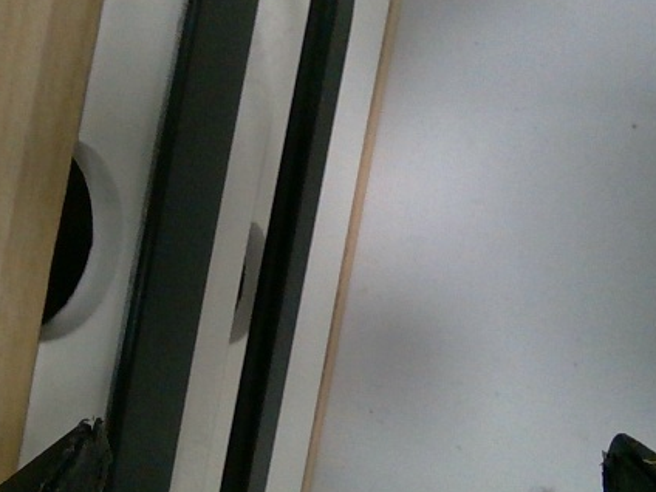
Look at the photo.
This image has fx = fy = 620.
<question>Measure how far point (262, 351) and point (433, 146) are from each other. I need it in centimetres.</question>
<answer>Approx. 17.8 centimetres.</answer>
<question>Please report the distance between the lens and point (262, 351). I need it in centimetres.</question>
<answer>Approx. 14.9 centimetres.</answer>
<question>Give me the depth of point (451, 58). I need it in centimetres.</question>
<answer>Approx. 30.1 centimetres.</answer>
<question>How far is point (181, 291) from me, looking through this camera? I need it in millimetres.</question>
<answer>Approx. 155 millimetres.</answer>
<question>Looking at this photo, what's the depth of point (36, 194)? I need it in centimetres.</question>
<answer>Approx. 10.9 centimetres.</answer>
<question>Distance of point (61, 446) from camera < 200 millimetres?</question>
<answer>Yes.</answer>
